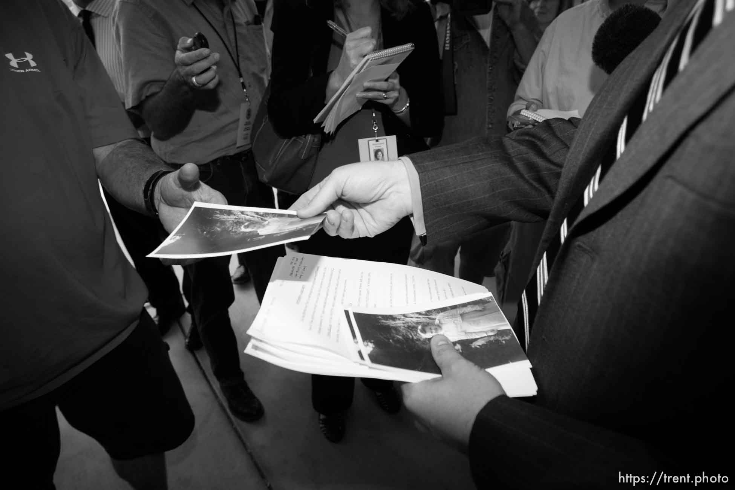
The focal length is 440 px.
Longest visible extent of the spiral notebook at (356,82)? 18.6cm
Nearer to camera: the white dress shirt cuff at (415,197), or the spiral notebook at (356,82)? The white dress shirt cuff
